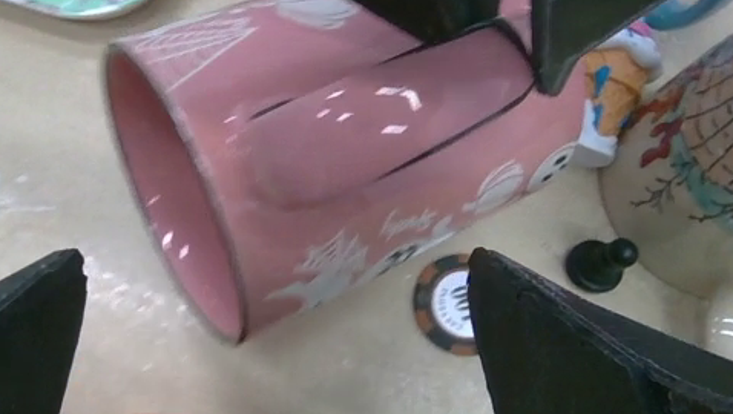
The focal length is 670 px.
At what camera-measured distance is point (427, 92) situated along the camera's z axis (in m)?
0.12

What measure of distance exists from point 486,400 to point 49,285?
0.612ft

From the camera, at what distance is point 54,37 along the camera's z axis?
0.29 metres

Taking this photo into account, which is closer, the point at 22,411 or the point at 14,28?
the point at 22,411

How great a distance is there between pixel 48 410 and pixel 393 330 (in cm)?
16.4

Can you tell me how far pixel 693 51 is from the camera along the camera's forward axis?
31.5 cm

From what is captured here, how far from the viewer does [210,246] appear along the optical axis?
0.694 feet

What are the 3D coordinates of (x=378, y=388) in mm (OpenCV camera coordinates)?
(4, 69, 259)

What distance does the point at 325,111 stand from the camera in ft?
0.39

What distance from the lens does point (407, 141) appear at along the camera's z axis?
4.75 inches

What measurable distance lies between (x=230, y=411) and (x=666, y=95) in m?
0.20

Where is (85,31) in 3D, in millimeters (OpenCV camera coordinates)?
(-128, -80, 288)

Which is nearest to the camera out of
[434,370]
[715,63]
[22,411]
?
[22,411]

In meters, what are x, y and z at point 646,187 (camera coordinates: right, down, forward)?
(0.102, -0.007, 0.261)

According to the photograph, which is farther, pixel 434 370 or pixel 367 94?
pixel 434 370

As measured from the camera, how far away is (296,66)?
15.1cm

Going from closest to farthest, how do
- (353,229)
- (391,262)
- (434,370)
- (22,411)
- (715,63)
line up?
(22,411), (353,229), (391,262), (715,63), (434,370)

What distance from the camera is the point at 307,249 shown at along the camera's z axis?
15.4 centimetres

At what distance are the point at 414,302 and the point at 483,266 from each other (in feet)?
0.43

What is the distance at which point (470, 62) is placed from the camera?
12.1 centimetres

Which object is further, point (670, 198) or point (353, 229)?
point (670, 198)

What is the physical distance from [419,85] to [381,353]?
16.3 cm

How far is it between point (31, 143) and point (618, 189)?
0.800 feet
